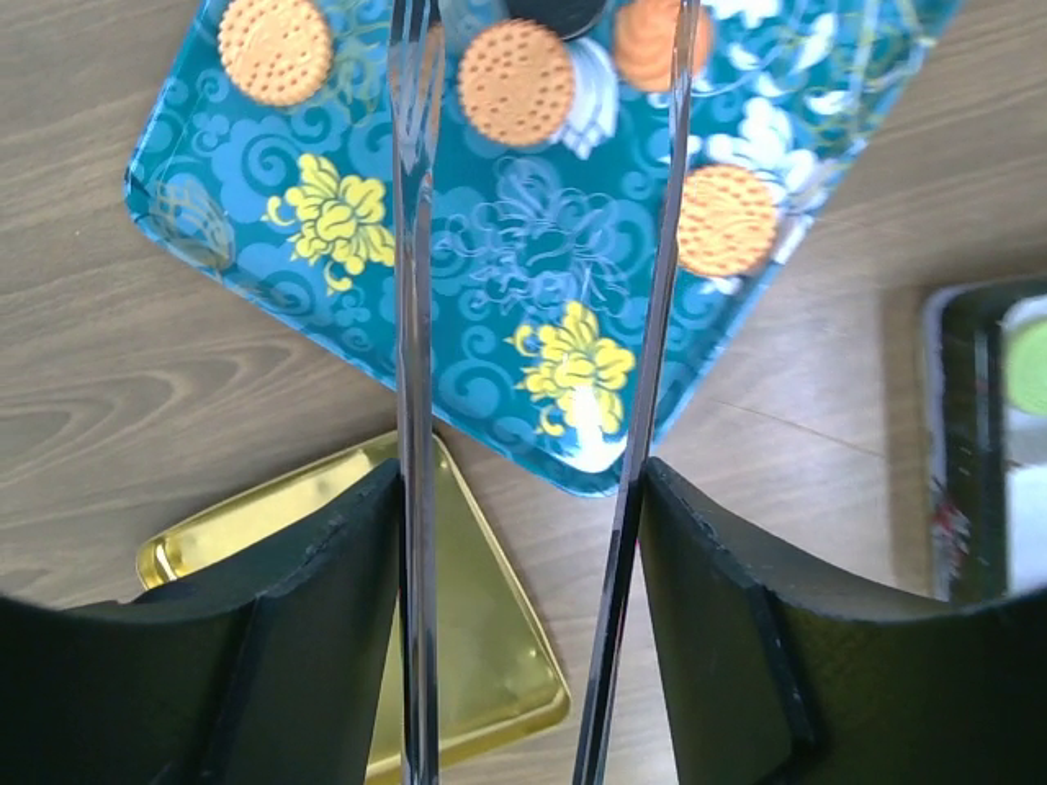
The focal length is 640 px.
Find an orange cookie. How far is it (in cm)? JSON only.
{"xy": [274, 41], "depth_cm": 26.4}
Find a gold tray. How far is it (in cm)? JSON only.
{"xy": [503, 687], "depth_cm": 33.4}
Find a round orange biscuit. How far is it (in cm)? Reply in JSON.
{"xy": [728, 216], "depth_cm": 27.0}
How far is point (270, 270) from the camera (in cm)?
29.4
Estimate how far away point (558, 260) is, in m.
0.287
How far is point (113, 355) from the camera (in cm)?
31.0
